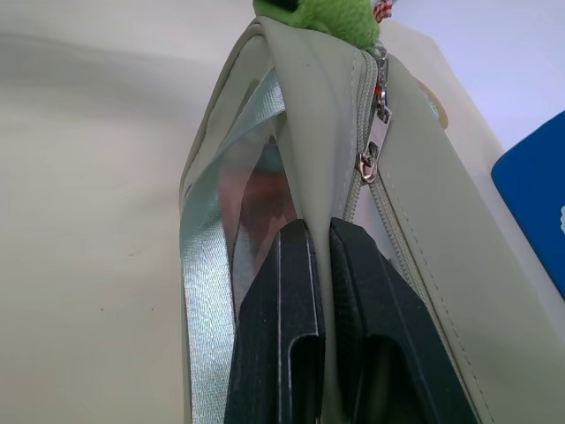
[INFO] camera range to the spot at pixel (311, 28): 5 in
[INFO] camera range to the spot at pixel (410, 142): 5 in
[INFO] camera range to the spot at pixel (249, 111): 5 in
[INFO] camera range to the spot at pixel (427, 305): 4 in
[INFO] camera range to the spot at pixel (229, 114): 6 in
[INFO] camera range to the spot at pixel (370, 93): 5 in
